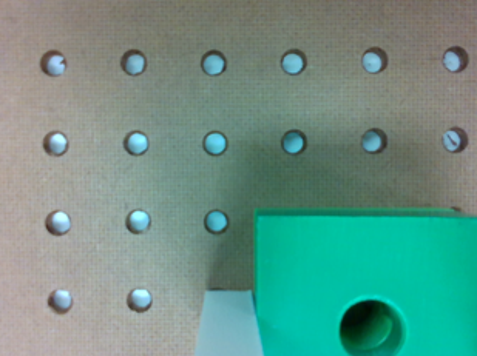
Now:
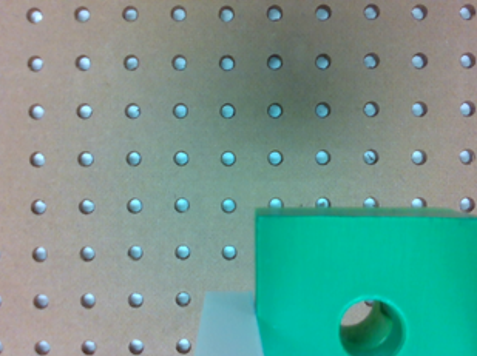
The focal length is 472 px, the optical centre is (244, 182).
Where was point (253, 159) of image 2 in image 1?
[258, 144]
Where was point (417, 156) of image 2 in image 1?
out of view
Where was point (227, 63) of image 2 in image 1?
out of view
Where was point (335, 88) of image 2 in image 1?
[396, 24]
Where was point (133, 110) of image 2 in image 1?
[55, 62]
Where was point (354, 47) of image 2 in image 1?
out of view
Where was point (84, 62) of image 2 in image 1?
out of view
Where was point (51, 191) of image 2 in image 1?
out of view
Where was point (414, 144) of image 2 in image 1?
out of view
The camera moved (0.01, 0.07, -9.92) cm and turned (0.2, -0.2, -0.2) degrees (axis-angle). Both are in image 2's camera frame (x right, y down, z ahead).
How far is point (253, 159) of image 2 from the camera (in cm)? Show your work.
In image 1: (258, 144)
Lens distortion: small
Without the rotation = (258, 144) rotated by (-0.2, 0.2, 0.2) degrees = (260, 146)
Parallax in y = 146 − 159 = -13 px
Pixels from centre = 146 − 182 = -36 px
Depth = (focal length × move down − pixels from centre × move ahead) / parallax = (472 × 0.07 − (-36) × (-9.92)) / (-13) = (33.04 − 357.12) / (-13) = -324.08 / (-13) = 24.9 cm
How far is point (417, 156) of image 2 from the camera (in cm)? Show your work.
In image 1: out of view, so can't triangulate
Depth by eye ≈ 24.9 cm
